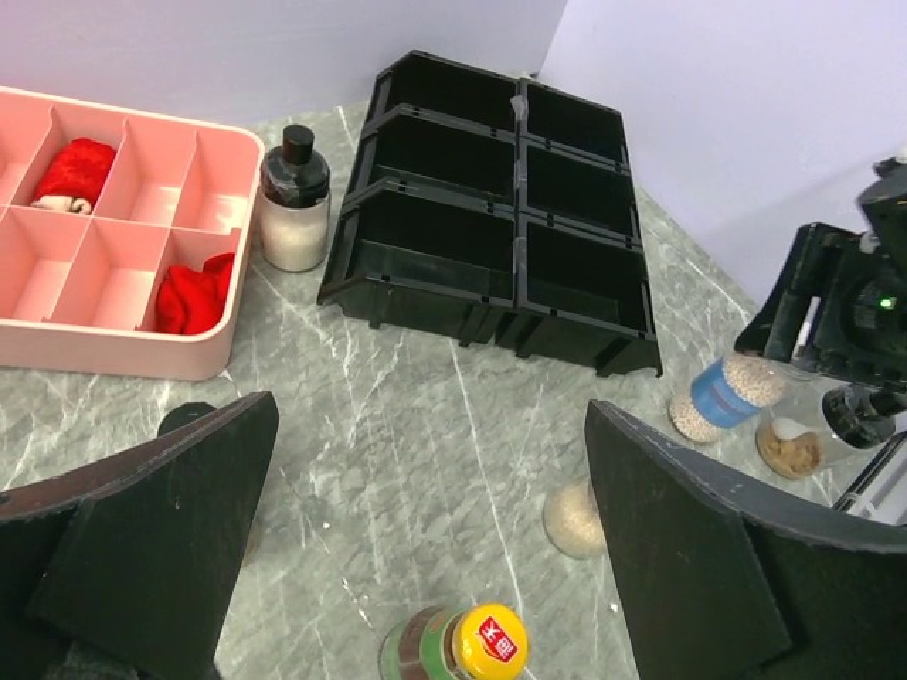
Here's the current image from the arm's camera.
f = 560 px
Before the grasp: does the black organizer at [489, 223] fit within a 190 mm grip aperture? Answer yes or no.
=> no
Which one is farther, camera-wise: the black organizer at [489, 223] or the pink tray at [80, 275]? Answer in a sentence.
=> Given the black organizer at [489, 223] and the pink tray at [80, 275], the farther one from the lens is the black organizer.
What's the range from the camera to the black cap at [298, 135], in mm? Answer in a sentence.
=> The black cap at [298, 135] sits 447 mm from the camera.
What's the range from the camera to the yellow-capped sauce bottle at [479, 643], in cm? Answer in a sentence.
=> Measured from the camera, the yellow-capped sauce bottle at [479, 643] is 24.2 cm away.
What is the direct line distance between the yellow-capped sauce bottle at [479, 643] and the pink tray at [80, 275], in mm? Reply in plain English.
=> Straight-line distance, the yellow-capped sauce bottle at [479, 643] to the pink tray at [80, 275]: 405 mm.
